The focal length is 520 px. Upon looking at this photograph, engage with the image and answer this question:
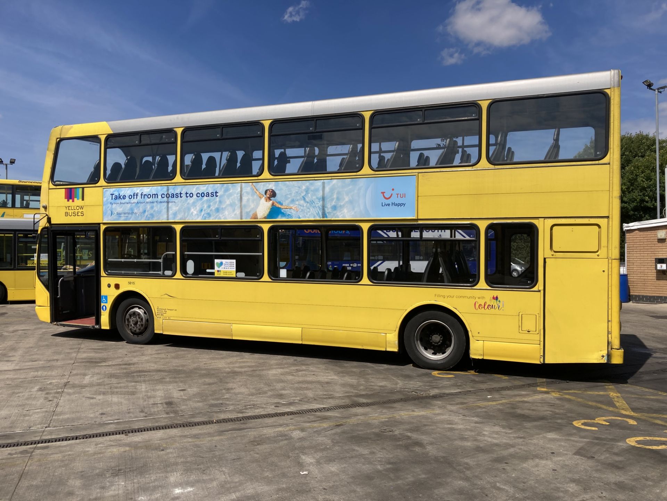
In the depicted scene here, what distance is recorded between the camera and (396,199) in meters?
8.12

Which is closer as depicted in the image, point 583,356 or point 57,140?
point 583,356

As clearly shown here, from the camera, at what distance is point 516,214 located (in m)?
7.52

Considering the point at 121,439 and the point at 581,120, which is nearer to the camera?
the point at 121,439

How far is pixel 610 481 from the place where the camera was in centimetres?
414

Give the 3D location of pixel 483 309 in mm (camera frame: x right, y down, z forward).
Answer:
(2239, 887, 7723)

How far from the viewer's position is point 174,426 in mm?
5531

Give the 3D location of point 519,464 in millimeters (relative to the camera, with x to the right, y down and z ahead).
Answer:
(1614, 1862, 4484)

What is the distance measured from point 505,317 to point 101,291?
7663 millimetres

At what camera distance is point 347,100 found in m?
8.48

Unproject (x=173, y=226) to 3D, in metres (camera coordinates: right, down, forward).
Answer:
(-3.00, -0.45, 9.68)

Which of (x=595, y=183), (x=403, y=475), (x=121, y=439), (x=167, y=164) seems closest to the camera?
(x=403, y=475)

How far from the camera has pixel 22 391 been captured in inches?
268

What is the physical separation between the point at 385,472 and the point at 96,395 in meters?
4.18

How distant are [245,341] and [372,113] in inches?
214

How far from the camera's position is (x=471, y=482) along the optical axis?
4.14m

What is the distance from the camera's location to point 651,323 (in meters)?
14.1

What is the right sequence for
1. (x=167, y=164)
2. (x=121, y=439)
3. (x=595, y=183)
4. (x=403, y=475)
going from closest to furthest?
(x=403, y=475) < (x=121, y=439) < (x=595, y=183) < (x=167, y=164)

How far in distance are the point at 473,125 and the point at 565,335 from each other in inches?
131

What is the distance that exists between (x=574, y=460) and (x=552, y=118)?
474cm

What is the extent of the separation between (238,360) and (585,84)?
270 inches

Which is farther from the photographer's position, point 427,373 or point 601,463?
point 427,373

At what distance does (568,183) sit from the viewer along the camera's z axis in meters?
7.25
